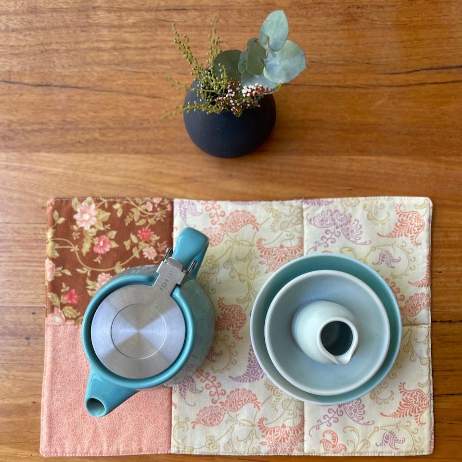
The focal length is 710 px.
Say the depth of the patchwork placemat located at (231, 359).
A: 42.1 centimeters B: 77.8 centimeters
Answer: B
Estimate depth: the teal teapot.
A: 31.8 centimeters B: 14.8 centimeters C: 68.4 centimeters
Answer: C
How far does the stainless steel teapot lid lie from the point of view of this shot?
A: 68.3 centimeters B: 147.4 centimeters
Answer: A
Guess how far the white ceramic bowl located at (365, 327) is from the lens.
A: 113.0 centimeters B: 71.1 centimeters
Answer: B
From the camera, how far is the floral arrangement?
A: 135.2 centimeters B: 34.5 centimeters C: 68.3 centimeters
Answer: C
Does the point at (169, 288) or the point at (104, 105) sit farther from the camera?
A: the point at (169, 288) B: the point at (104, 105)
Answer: B
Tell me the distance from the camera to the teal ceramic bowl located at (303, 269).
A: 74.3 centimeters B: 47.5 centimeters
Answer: A
